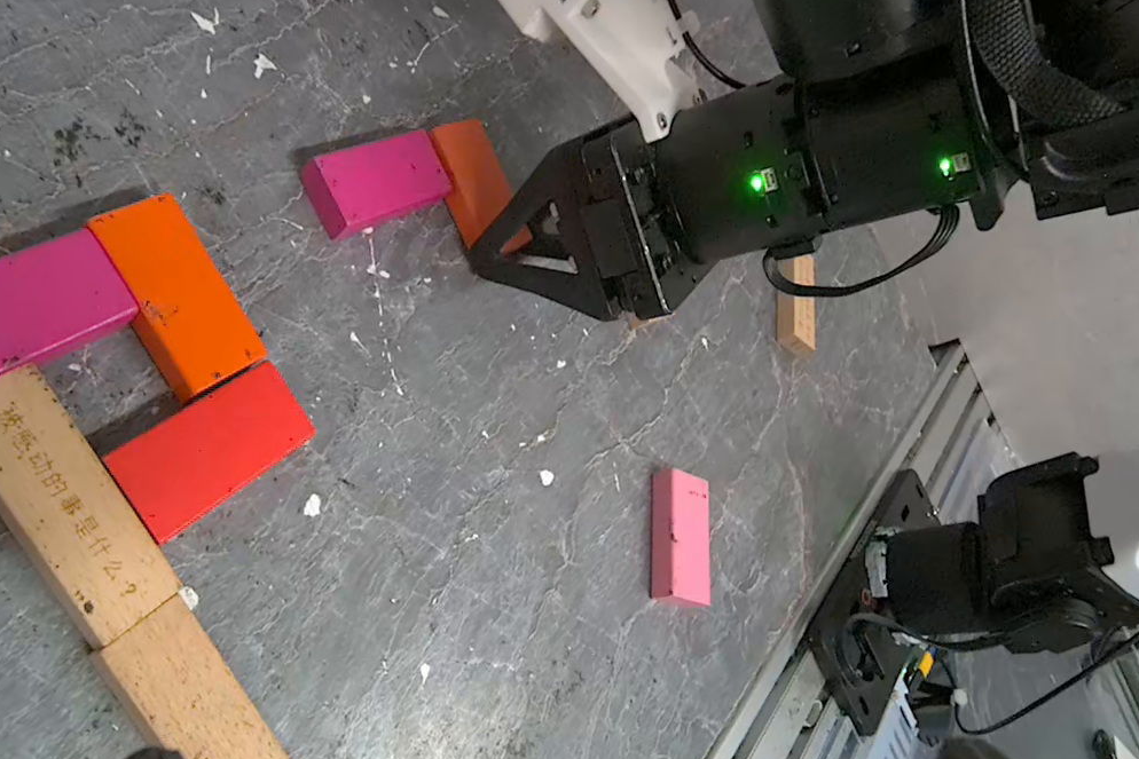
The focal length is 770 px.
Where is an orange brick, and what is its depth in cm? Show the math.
Position in the image: (193, 327)
Edge pixels: (138, 313), (214, 267)
Span in pixels = √((214 - 138)² + (313 - 267)²) = 89 px
Real span ≈ 2.7 cm
Depth = focal length · real span / span in pixels = 770 · 2.7 / 89 = 23.4 cm
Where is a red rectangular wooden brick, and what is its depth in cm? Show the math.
Position in the image: (201, 457)
Edge pixels: (185, 406), (238, 490)
Span in pixels = √((238 - 185)² + (490 - 406)²) = 99 px
Real span ≈ 2.9 cm
Depth = focal length · real span / span in pixels = 770 · 2.9 / 99 = 22.6 cm
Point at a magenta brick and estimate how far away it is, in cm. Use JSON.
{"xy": [32, 303], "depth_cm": 21.7}
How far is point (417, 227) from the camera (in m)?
0.334
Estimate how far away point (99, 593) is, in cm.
20.9
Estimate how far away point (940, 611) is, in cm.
45.4
